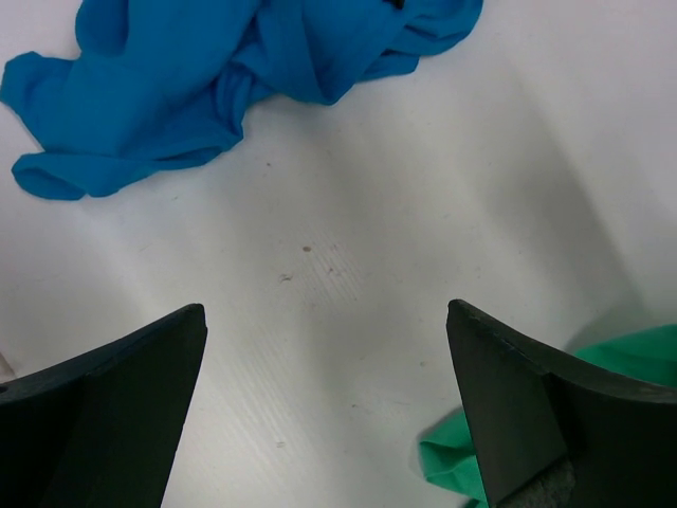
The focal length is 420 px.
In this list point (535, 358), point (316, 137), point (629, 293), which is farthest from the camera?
point (629, 293)

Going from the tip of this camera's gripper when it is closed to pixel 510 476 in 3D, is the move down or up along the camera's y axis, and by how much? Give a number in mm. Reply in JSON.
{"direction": "down", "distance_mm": 31}

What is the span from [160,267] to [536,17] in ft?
1.33

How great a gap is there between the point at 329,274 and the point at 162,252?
122 millimetres

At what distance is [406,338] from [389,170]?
135 mm

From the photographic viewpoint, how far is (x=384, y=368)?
32.5 centimetres

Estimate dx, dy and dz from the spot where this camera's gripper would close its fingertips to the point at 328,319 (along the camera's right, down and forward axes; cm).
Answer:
(-0.4, 2.8, 16.9)

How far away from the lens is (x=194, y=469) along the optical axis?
285 millimetres

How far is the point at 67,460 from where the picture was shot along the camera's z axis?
7.4 cm

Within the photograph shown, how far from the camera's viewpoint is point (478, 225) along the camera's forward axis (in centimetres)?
35.6

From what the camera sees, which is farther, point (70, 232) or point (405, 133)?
point (405, 133)

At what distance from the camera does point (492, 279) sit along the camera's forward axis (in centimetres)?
35.5

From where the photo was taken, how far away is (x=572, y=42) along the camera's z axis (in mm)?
401

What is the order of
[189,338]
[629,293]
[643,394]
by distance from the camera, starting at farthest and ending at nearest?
[629,293]
[189,338]
[643,394]

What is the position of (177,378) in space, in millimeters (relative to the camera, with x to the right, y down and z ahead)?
(-48, 35, 122)

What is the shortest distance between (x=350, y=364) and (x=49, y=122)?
10.07 inches

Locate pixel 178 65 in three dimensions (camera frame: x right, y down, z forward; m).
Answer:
(-0.098, -0.116, 0.250)

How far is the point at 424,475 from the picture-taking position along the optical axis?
0.32 metres

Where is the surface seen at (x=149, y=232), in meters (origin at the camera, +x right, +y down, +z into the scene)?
(-0.134, -0.017, 0.293)

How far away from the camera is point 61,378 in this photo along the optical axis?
3.23 inches

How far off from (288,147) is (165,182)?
94 millimetres

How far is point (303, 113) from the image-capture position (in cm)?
32.8

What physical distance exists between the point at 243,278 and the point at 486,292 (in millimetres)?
199

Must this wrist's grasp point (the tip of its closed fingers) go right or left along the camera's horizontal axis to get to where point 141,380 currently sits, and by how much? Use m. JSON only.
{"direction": "left", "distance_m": 0.043}

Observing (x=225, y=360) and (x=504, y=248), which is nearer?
(x=225, y=360)

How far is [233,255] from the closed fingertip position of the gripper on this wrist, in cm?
17.4

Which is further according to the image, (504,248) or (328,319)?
(504,248)
